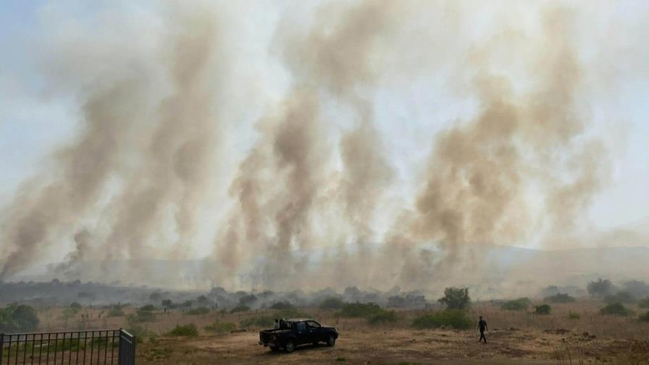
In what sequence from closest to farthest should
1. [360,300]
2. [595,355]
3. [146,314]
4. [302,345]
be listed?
1. [595,355]
2. [302,345]
3. [146,314]
4. [360,300]

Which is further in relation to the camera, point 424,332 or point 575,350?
point 424,332

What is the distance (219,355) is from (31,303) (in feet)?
211

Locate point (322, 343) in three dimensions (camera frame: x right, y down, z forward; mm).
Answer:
(-97, 8670, 23219)

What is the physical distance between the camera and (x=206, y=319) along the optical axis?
44.9 metres

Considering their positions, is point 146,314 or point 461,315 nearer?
point 461,315

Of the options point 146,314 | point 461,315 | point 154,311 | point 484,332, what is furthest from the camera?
point 154,311

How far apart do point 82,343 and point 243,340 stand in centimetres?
884

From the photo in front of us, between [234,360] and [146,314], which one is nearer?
[234,360]

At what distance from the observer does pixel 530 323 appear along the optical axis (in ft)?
112

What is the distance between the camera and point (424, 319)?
3450 cm

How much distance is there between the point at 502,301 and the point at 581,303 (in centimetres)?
1306

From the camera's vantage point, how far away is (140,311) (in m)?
53.4

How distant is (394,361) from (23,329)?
122 feet

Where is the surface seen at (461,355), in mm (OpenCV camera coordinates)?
(6236, 7881, 19609)

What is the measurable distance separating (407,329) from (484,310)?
1773cm

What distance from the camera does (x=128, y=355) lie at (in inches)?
453

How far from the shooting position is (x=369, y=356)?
19188 millimetres

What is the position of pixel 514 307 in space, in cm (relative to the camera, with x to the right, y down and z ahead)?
(2219, 1458, 5038)

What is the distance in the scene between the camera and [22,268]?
73.9 metres

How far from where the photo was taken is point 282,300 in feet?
256

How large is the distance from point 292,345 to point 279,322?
232 cm

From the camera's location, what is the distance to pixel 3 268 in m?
73.1
